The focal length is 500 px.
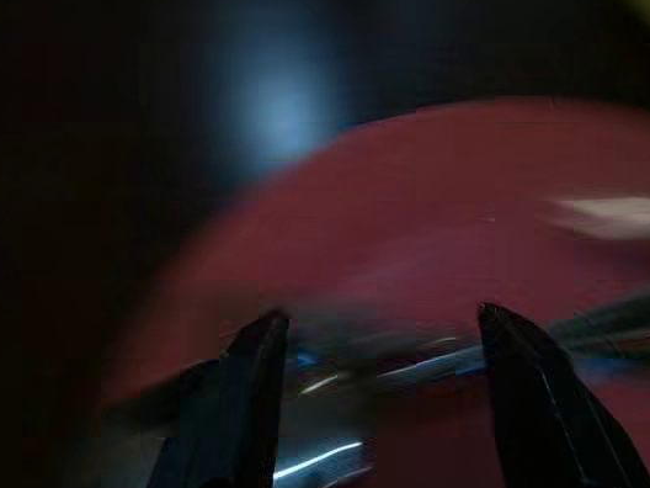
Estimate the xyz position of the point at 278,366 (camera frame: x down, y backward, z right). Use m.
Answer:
(0.023, -0.093, -0.009)

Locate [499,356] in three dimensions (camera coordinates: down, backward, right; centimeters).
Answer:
(2.1, -9.3, 3.3)

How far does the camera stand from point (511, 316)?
9.8cm

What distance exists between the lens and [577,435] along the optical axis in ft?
0.227

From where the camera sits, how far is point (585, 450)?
6.7 centimetres

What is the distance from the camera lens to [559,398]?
0.245 feet

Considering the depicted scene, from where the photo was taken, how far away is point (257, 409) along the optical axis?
79 millimetres

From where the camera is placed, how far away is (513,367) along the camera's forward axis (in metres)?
0.086

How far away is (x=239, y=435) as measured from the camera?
0.238 feet

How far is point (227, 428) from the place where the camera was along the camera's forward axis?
0.073 meters

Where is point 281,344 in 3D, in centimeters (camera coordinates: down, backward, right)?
(1.9, -9.7, -0.8)

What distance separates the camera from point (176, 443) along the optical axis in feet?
0.232
